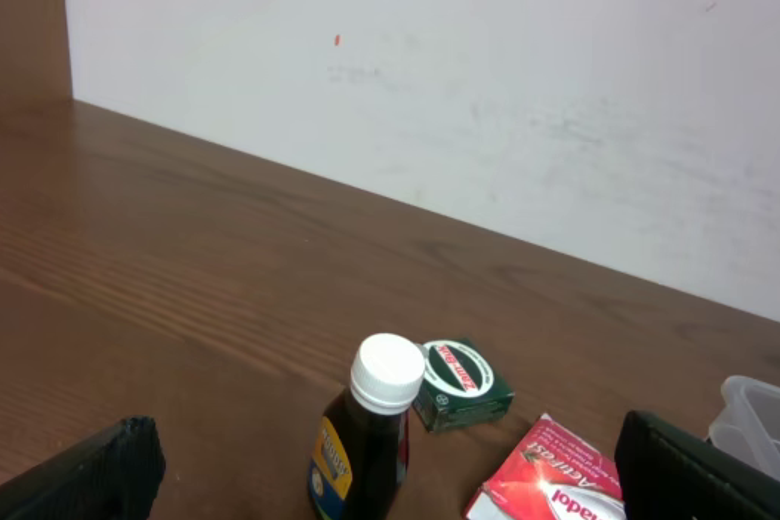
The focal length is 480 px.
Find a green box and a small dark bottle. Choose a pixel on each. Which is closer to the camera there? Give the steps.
Green box: at (465, 397), depth ~ 31.4 cm
Small dark bottle: at (360, 452), depth ~ 20.8 cm
Comparison: 20.8 < 31.4
Closer to the camera: small dark bottle
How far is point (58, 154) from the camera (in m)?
0.515
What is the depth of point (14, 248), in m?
0.373
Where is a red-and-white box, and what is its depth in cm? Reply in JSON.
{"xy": [549, 494], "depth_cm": 25.5}
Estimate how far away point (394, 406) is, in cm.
19.4
